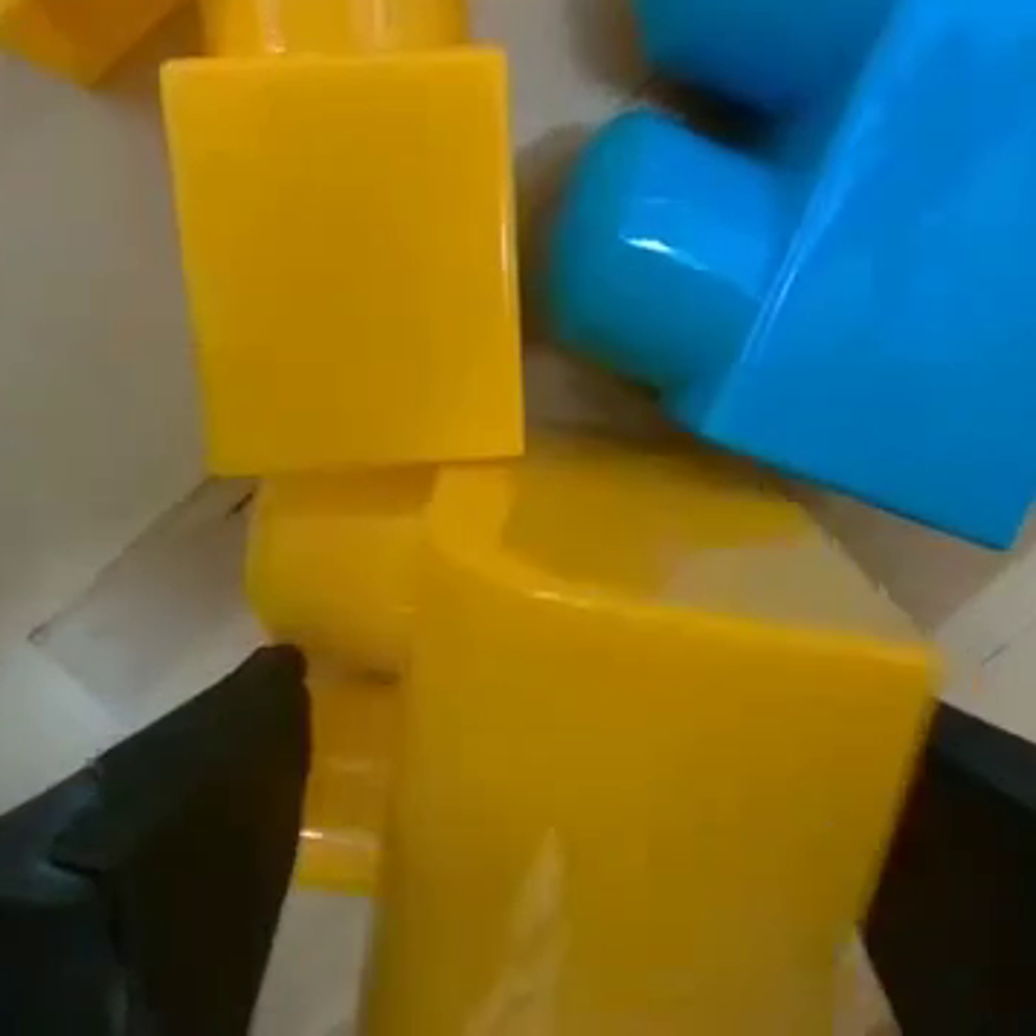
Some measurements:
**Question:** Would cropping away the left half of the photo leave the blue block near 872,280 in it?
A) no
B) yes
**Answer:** B

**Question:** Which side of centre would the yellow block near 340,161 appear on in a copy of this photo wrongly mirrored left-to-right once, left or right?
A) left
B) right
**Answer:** B

